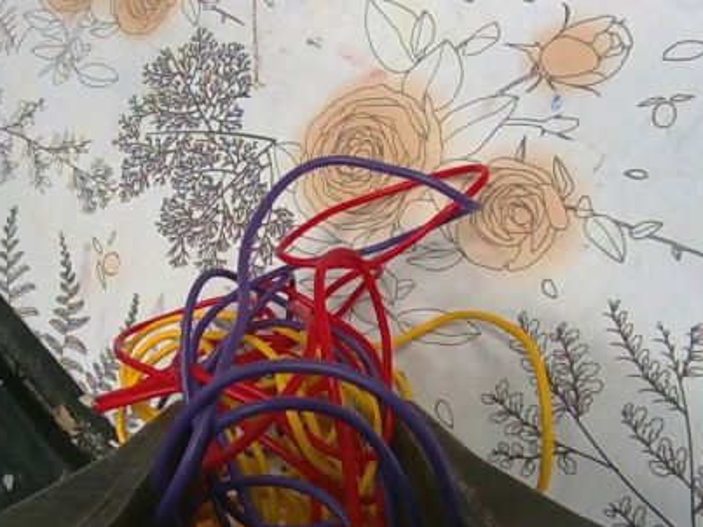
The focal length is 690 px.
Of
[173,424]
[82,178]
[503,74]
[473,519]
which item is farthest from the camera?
[82,178]

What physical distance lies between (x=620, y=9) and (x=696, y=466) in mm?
100

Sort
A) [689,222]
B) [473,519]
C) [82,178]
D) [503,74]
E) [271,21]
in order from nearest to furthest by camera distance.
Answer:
[473,519], [689,222], [503,74], [271,21], [82,178]

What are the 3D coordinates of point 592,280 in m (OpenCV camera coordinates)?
(0.052, 0.004, 0.152)

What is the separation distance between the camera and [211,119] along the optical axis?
208mm

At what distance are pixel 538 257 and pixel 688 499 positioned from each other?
0.191ft

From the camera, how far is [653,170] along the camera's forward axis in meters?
0.151

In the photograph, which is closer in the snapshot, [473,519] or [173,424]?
[473,519]

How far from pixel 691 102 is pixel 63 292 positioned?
18.7 centimetres

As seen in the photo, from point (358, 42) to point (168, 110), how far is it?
6.6cm

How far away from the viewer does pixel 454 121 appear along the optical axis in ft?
0.569

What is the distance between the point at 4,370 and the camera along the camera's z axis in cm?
23.6

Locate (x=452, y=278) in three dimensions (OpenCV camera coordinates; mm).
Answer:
(24, 4, 165)

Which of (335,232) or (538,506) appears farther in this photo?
(335,232)

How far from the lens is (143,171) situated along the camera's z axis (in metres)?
0.217

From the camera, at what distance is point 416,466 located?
11.1cm

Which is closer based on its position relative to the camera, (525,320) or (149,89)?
(525,320)

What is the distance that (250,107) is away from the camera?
20.3cm

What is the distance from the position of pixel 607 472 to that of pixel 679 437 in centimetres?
1.5

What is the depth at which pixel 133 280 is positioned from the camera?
210mm

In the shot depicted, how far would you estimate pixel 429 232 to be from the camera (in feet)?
0.558

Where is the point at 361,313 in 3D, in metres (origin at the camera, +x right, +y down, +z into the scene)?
(0.002, 0.013, 0.174)

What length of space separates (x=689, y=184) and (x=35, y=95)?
8.49 inches
